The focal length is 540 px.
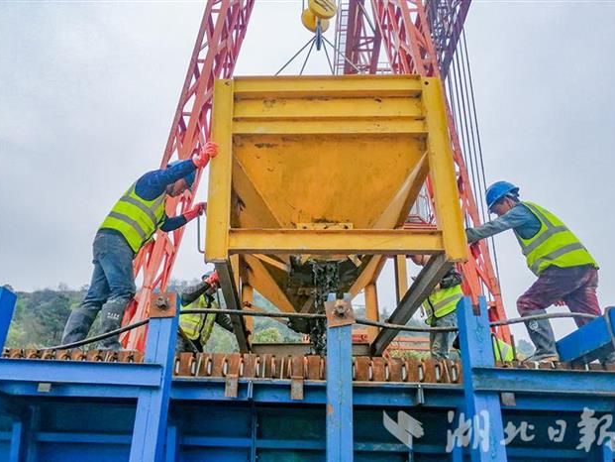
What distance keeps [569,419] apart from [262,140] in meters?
2.75

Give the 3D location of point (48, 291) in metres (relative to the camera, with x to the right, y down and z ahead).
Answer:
(-27.38, 6.43, 57.03)

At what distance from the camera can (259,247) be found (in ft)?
11.9

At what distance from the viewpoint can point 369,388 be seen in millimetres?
3084

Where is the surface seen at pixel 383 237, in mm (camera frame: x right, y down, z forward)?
(515, 44, 3640)

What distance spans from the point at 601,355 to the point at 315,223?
2.28 m

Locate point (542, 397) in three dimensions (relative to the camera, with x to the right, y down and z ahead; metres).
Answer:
(1.28, 0.90, 2.93)

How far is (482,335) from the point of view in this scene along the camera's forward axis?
9.28 ft

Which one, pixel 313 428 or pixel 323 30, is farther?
pixel 323 30

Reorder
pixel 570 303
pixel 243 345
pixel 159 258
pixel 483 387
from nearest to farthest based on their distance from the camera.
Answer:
pixel 483 387
pixel 570 303
pixel 243 345
pixel 159 258

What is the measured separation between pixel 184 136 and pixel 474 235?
5.69 m

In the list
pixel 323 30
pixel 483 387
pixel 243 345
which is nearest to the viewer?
pixel 483 387

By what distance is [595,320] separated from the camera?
324cm

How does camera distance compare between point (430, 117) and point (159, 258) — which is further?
point (159, 258)

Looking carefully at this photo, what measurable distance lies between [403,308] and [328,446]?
2287mm

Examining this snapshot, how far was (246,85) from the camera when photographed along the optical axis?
4.01 m

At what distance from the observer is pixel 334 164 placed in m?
4.19

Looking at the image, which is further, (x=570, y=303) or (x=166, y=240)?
(x=166, y=240)

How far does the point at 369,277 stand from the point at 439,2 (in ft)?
31.1

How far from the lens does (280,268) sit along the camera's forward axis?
5283 mm

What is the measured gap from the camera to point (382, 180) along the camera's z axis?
14.1 feet

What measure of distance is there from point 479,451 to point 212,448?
1601 millimetres

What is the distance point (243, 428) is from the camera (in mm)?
3342
